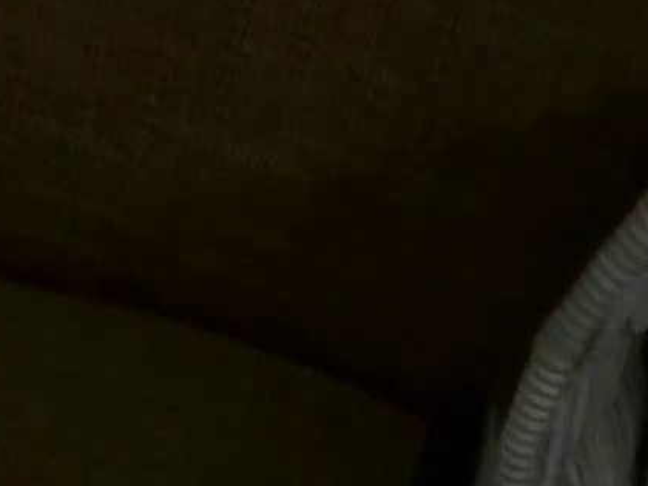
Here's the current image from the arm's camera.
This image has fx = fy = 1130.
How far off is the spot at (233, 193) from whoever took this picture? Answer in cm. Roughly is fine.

around 48 centimeters

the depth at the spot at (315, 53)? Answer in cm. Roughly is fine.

around 45 centimeters

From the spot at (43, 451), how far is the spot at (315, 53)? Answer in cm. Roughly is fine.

around 17 centimeters

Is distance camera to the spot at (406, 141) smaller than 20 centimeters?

no

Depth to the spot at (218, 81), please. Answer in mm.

around 463 millimeters

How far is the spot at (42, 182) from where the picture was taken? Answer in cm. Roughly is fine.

around 49 centimeters

